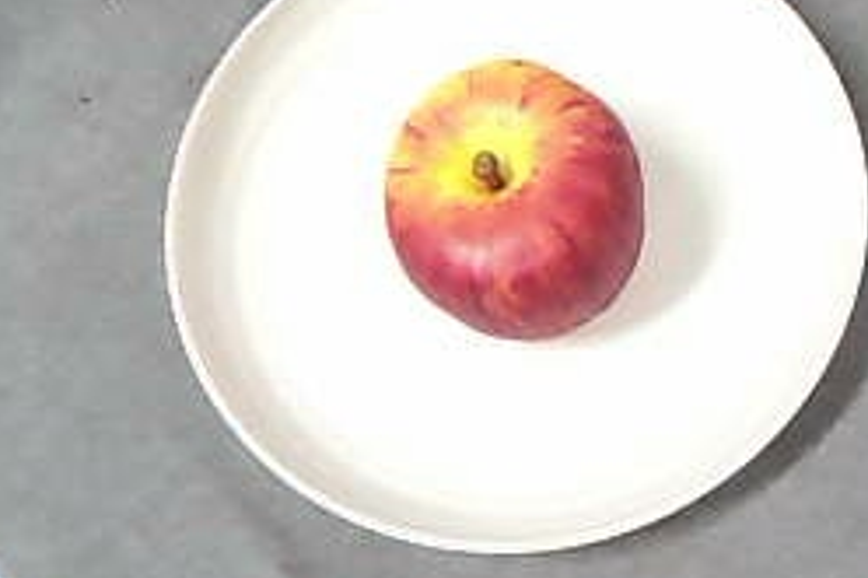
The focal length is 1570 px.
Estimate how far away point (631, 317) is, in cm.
45.6
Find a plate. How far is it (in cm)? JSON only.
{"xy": [733, 324], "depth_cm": 44.8}
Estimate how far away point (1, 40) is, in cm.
50.1
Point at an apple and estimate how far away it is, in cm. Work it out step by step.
Pixel: (516, 201)
Edge pixels: (514, 61), (514, 338)
Apparent span = 338 - 61 = 277 px
True span ≈ 7.3 cm
Distance = focal length · true span / apparent span = 1570 · 7.3 / 277 = 41.4 cm
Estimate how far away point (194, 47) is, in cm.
49.6
